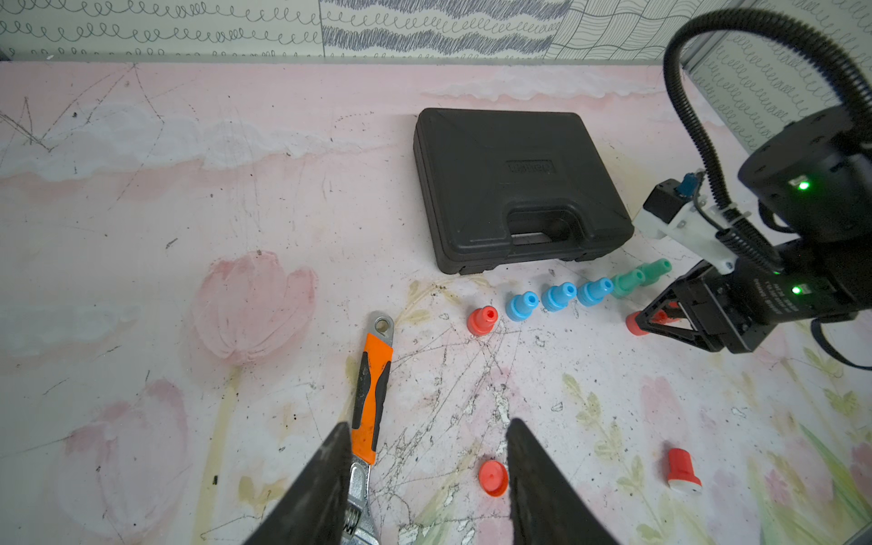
depth to the round red plastic cap at column 492, row 473 (m)	0.28
depth to the black moulded plastic case at column 522, row 199 (m)	0.33
lateral move to align with the black moulded plastic case at column 522, row 199 (m; count right as positive)	0.10
offset from gripper axis to the round red plastic cap at column 492, row 473 (m; use signs: + is right and up)	[0.06, -0.20]
